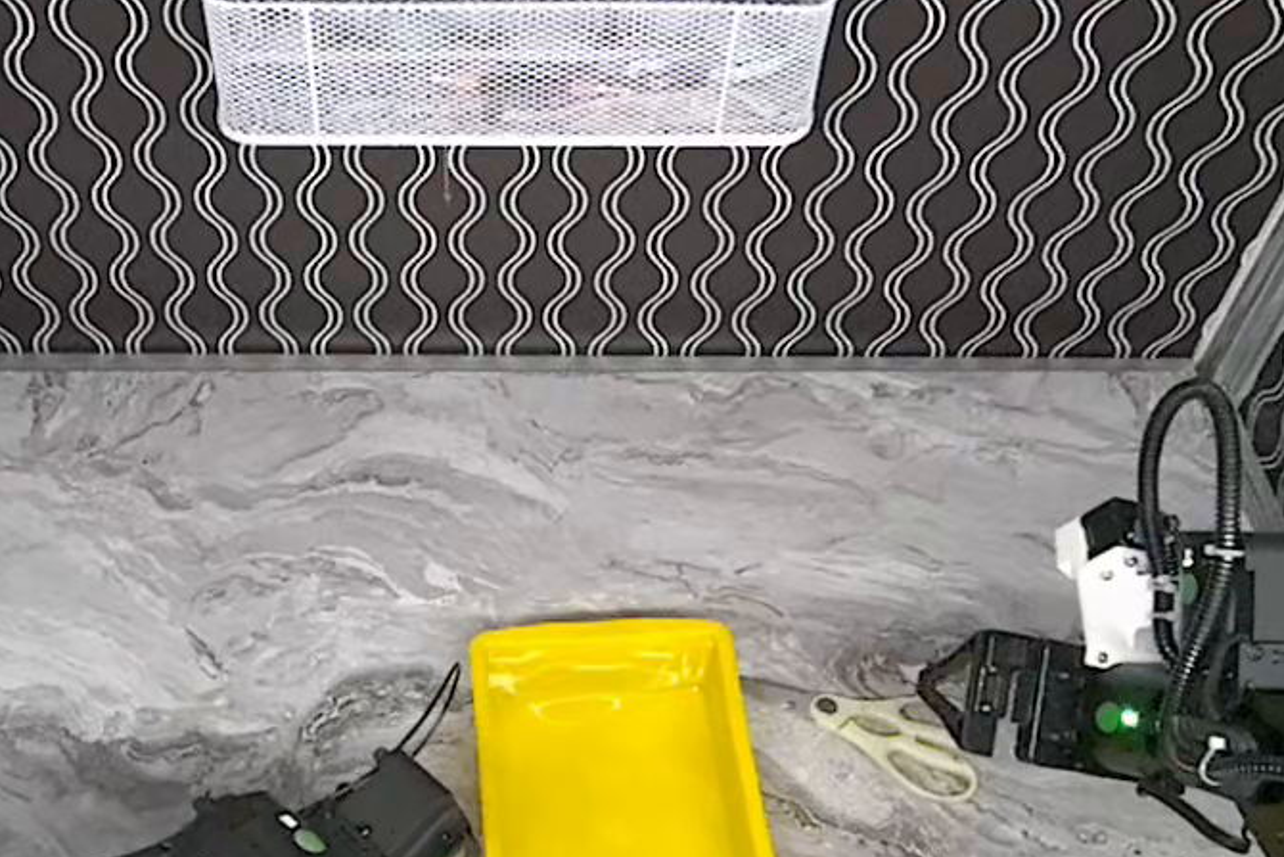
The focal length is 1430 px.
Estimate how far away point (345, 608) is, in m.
1.077
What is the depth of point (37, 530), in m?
1.127
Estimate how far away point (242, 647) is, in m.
1.051
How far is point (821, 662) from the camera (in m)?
1.048
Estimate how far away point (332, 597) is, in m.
1.079
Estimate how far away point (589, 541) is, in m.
1.120
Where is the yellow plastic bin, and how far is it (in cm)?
(629, 833), 94.0 cm
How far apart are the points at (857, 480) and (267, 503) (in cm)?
47.5
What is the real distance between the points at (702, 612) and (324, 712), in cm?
29.3
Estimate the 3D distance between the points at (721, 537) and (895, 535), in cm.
13.8
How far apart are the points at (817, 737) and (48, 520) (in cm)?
60.9
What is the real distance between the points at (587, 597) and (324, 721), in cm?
22.0
